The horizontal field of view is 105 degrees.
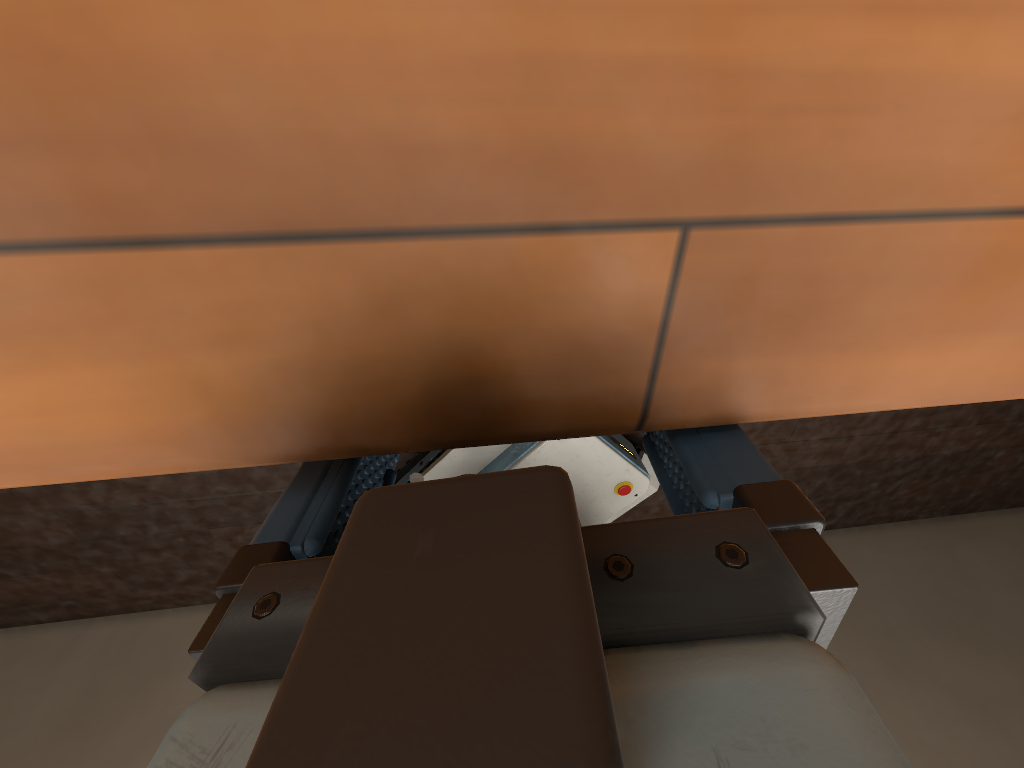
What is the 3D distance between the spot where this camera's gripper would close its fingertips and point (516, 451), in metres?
0.763

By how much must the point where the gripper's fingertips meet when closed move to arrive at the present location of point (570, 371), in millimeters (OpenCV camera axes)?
(12, -5, -82)

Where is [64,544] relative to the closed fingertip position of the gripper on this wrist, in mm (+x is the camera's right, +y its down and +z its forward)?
(-1278, 456, 967)

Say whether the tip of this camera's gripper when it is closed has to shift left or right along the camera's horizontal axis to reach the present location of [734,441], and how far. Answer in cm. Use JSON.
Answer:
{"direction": "right", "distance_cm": 5.4}

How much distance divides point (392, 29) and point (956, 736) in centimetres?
183.7

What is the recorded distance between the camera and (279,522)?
9.8cm

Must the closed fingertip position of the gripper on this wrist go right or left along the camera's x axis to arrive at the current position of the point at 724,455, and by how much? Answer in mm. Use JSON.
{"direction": "right", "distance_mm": 50}

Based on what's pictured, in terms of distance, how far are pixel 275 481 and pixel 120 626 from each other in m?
0.845

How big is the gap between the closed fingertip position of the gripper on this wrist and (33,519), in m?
1.618

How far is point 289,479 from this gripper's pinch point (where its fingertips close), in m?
1.154

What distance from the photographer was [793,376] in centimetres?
8.4

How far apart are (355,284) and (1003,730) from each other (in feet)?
6.285

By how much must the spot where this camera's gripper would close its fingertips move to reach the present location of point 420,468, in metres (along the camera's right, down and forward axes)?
(-0.241, 0.220, 0.882)

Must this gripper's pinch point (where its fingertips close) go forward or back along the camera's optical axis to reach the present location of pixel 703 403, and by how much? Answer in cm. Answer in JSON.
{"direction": "back", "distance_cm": 7.3}

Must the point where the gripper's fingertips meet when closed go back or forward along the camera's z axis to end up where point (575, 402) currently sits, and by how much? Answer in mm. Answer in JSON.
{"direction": "back", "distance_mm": 77}

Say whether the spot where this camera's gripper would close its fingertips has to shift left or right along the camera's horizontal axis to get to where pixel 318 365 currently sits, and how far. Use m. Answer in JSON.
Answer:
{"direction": "left", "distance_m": 0.033}

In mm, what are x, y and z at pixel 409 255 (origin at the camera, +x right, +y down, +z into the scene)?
(-16, -20, 61)

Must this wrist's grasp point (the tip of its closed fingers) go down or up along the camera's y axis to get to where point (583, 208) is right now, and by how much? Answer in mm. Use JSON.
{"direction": "up", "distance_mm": 30}

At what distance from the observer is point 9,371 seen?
0.063m

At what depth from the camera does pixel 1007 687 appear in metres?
1.134
